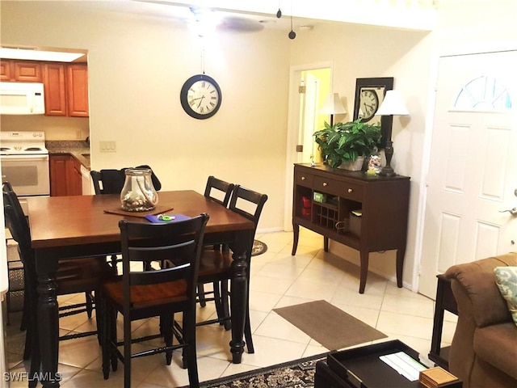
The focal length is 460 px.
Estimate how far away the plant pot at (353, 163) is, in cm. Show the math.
Edges: (339, 165), (362, 165)
True span ≈ 21.6 cm
Span in the image = 362 − 339 = 23 px
Depth = focal length × true span ÷ span in the image = 460 × 21.6 ÷ 23 = 432.0 cm
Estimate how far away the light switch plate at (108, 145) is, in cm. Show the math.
Edges: (99, 146), (116, 146)
True span ≈ 17.5 cm
Span in the image = 116 − 99 = 17 px
Depth = focal length × true span ÷ span in the image = 460 × 17.5 ÷ 17 = 473.5 cm
